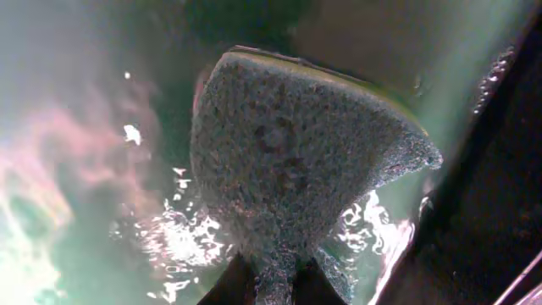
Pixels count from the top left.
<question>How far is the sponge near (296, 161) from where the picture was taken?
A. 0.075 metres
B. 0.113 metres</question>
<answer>A. 0.075 metres</answer>
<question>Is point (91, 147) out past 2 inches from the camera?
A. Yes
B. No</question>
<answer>A. Yes</answer>
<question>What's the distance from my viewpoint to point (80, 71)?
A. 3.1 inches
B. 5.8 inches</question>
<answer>A. 3.1 inches</answer>
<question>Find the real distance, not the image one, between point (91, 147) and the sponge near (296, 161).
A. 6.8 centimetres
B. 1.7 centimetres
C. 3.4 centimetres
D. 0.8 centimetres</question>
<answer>A. 6.8 centimetres</answer>
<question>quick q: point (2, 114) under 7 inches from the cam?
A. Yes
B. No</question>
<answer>A. Yes</answer>
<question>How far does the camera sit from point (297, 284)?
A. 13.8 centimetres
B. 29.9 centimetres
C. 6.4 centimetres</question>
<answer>C. 6.4 centimetres</answer>
